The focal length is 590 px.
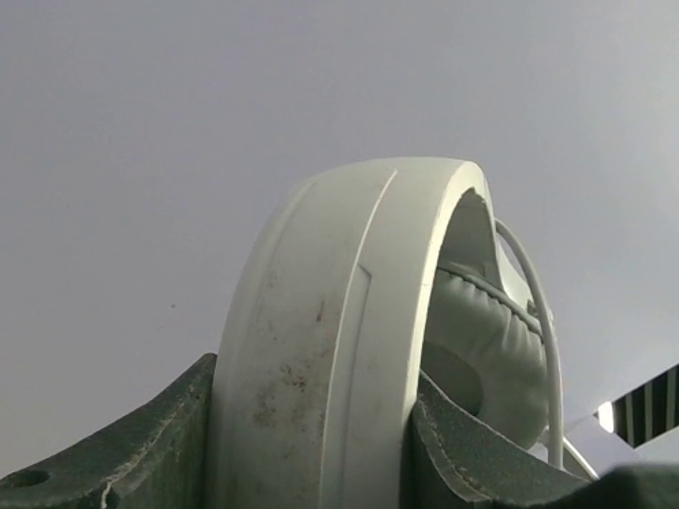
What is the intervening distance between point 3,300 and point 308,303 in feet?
1.63

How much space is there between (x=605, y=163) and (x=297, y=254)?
685mm

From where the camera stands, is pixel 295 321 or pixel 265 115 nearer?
pixel 295 321

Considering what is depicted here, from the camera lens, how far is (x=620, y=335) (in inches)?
34.91

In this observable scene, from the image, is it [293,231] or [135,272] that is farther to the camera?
[135,272]

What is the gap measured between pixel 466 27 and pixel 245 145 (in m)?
0.23

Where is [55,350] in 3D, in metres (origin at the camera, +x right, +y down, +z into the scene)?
(-0.271, 0.091, 0.554)

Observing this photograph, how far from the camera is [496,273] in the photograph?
203mm

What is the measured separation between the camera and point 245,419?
108 mm

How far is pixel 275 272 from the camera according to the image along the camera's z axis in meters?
0.12

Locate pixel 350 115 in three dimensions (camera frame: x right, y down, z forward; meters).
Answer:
(0.010, -0.129, 0.561)

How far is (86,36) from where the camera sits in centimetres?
45.4

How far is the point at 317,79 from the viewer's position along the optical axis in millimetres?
535

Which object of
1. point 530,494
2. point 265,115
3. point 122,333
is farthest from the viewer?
point 122,333

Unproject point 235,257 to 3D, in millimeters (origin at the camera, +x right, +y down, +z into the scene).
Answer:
(-102, 3, 582)

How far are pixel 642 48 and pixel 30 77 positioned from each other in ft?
1.99

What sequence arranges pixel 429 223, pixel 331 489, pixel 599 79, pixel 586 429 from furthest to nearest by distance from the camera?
pixel 586 429, pixel 599 79, pixel 429 223, pixel 331 489

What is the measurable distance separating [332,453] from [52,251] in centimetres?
48.3

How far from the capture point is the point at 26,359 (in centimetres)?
54.7

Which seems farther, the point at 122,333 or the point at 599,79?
the point at 599,79

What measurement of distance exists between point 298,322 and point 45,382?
0.54 meters

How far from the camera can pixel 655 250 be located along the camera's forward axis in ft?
2.69

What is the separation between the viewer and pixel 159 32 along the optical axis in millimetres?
471
